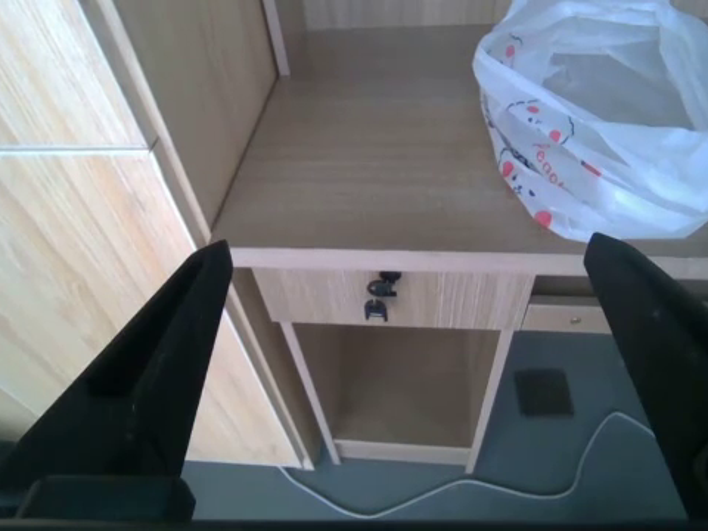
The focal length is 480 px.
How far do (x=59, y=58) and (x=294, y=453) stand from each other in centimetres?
74.2

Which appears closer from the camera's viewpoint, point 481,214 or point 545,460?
point 481,214

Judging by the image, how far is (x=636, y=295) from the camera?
10.7 cm

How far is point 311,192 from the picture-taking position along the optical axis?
1.687 feet

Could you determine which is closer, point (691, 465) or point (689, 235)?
point (691, 465)

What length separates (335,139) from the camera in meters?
0.572

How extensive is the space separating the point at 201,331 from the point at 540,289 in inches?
18.76

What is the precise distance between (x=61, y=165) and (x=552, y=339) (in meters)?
1.055

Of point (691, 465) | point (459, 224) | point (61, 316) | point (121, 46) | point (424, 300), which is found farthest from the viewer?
point (61, 316)

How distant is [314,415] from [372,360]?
229mm

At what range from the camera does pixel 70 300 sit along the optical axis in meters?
0.569

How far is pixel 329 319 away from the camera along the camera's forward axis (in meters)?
0.564

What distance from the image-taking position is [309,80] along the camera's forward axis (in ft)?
2.167

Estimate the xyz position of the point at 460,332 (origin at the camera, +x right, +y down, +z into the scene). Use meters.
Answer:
(0.232, 0.147, 1.042)

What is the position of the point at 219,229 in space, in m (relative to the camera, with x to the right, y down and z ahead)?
(-0.135, -0.035, 0.489)

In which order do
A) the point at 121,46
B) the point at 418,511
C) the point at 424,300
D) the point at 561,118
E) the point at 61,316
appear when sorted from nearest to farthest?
the point at 121,46 → the point at 561,118 → the point at 424,300 → the point at 61,316 → the point at 418,511

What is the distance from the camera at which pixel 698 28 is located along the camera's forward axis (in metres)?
0.478

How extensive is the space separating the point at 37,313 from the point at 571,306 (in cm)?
63.0

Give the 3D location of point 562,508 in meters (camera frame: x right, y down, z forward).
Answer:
(0.412, 0.478, 0.934)

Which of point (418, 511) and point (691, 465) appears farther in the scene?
point (418, 511)

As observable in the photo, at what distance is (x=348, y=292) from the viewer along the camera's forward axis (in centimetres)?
52.0

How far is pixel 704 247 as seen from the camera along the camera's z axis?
1.407 feet

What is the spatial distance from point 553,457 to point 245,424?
25.03 inches
